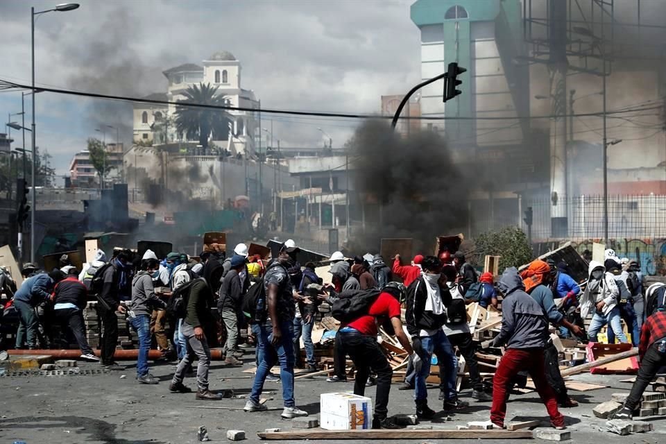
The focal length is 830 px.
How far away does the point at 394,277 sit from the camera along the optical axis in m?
22.8

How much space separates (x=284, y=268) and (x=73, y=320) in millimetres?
5095

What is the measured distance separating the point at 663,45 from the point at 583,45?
3959 millimetres

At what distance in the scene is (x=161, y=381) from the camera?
36.1 ft

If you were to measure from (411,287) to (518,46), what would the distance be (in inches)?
2006

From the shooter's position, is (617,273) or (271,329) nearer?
(271,329)

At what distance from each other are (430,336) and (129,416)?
320 centimetres

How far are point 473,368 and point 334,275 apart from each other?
2.00 metres

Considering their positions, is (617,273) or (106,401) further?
(617,273)

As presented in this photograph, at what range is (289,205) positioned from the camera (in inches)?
2881

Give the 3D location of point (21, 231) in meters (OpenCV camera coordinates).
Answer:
(-10.98, 0.33, 29.22)

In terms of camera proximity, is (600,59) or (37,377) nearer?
(37,377)

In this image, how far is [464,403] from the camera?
8852 millimetres

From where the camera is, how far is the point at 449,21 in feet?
216

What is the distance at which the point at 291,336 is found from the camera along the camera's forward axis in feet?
27.9

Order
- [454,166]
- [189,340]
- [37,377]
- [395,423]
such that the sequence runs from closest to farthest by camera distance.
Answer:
[395,423] < [189,340] < [37,377] < [454,166]

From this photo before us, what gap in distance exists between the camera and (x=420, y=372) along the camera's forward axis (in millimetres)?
8141

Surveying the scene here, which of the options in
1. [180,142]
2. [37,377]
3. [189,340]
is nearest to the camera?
[189,340]

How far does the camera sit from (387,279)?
1474 centimetres

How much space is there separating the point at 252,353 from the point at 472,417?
20.7 ft

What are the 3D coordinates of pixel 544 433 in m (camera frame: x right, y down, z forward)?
(1.86, 1.86, 7.27)

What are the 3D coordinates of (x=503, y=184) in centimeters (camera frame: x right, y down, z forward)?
(834, -185, 4053)

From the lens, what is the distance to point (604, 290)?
41.1 ft
